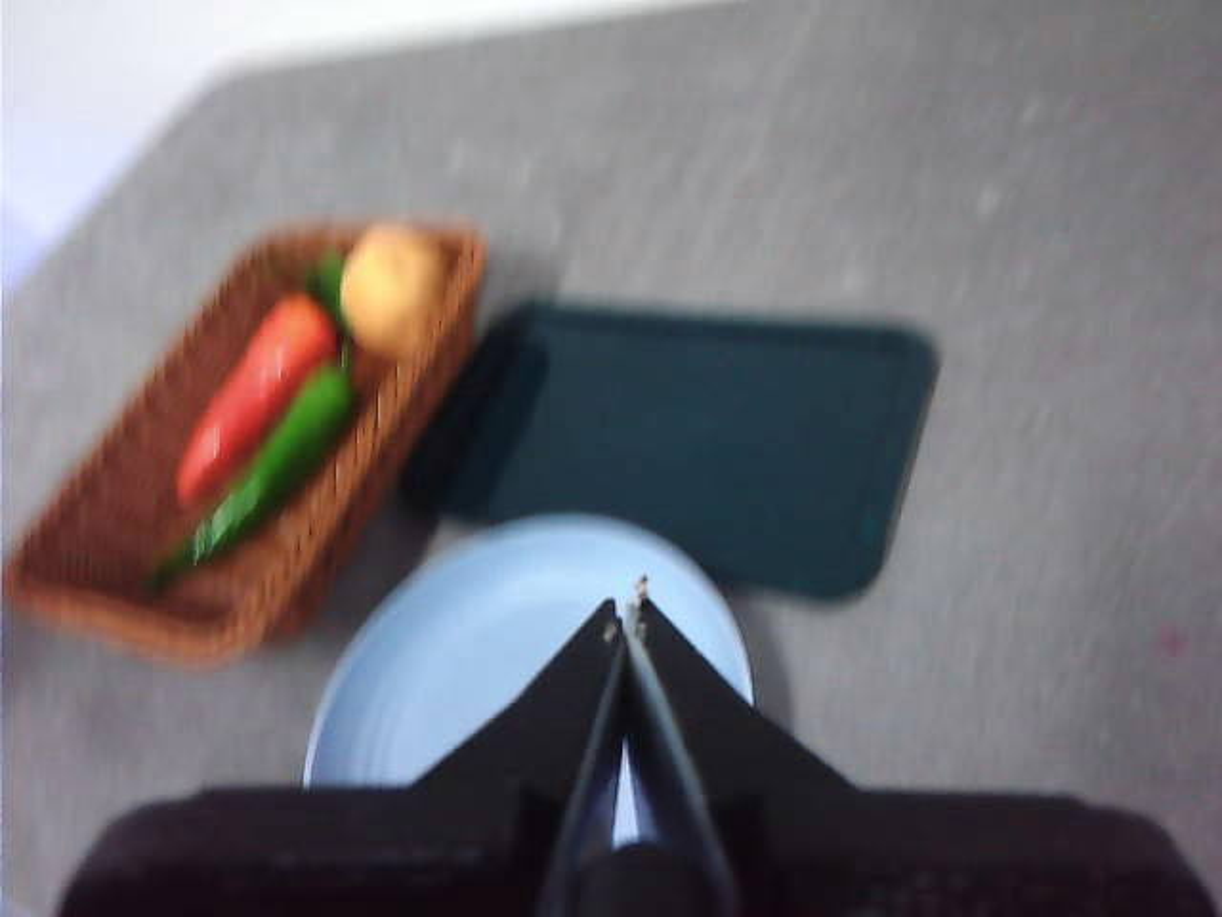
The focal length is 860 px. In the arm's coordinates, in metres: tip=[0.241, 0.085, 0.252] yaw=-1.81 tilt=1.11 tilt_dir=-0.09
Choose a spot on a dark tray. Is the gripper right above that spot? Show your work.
Dark tray: pixel (736, 449)
Where the gripper would land: below the picture
Error right in the picture ≈ -0.004 m
Error up in the picture ≈ 0.228 m
Picture right, in the arm's axes = (cos(yaw), sin(yaw)) = (cos(-1.81), sin(-1.81)) = (-0.237, -0.972)
Picture up, in the arm's axes = (-sin(yaw), cos(yaw)) = (0.972, -0.237)
Move = error right × picture right + error up × picture up = -0.004 × (-0.237, -0.972) + 0.228 × (0.972, -0.237) = (0.223, -0.050) m
New position = tip + move = (0.241, 0.085) + (0.223, -0.050) = (0.464, 0.035) m
Length of the move = √(0.223² + (-0.050)²) = 0.229 m
Lined up (within 0.02 m)? 0.229 ≥ 0.02, so no
